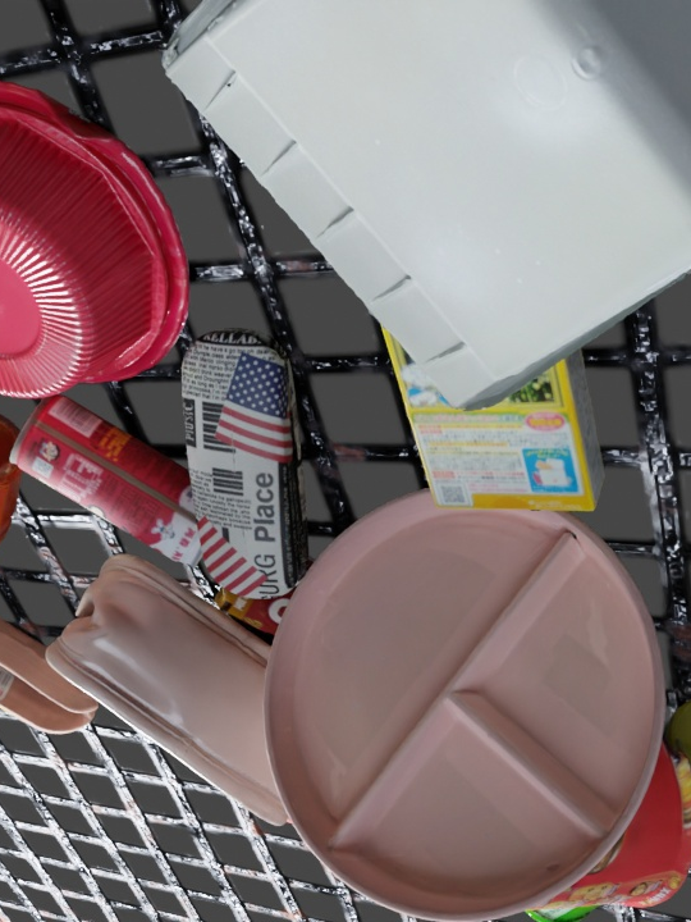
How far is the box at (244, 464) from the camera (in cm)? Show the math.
Endpoints: (233, 329), (255, 599)
Actual size ≈ 15.4 cm
Apparent size = sqrt((255 - 233)^2 + (599 - 329)^2) = 271 px
Focal length ≈ 1170 px
Depth = focal length * actual size / apparent size = 1170 * 15.4 / 271 = 66.5 cm
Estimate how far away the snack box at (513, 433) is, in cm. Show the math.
Endpoints: (383, 329), (596, 506)
Actual size ≈ 13.8 cm
Apparent size = sqrt((596 - 383)^2 + (506 - 329)^2) = 277 px
Depth = focal length * actual size / apparent size = 1170 * 13.8 / 277 = 58.3 cm
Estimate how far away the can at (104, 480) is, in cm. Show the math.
Endpoints: (18, 435), (200, 544)
Actual size ≈ 13.2 cm
Apparent size = sqrt((200 - 18)^2 + (544 - 435)^2) = 212 px
Depth = focal length * actual size / apparent size = 1170 * 13.2 / 212 = 72.8 cm
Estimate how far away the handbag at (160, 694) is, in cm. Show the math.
Endpoints: (47, 646), (290, 818)
Actual size ≈ 21.0 cm
Apparent size = sqrt((290 - 47)^2 + (818 - 646)^2) = 298 px
Depth = focal length * actual size / apparent size = 1170 * 21.0 / 298 = 82.4 cm
